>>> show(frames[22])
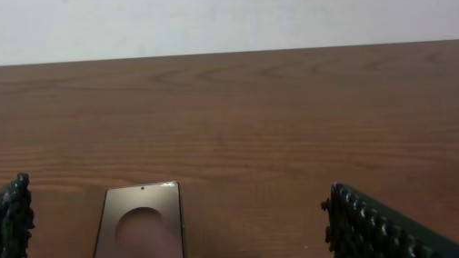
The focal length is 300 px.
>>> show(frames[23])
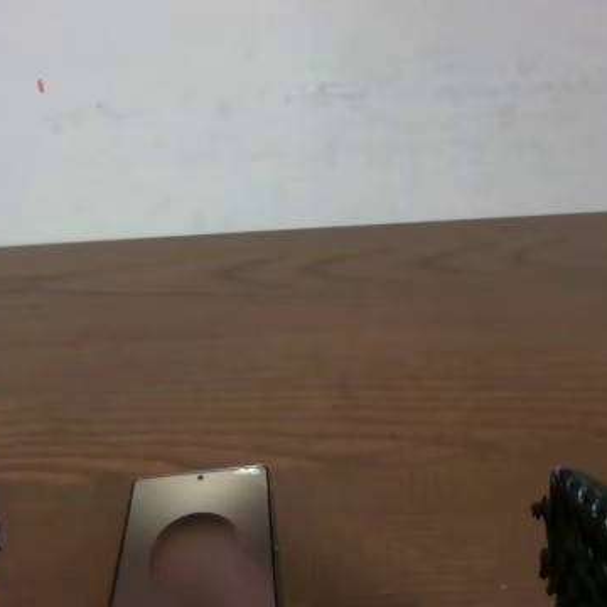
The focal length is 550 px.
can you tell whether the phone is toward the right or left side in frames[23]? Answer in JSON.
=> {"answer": "left"}
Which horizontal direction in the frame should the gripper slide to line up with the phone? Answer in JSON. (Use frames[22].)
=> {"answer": "left"}
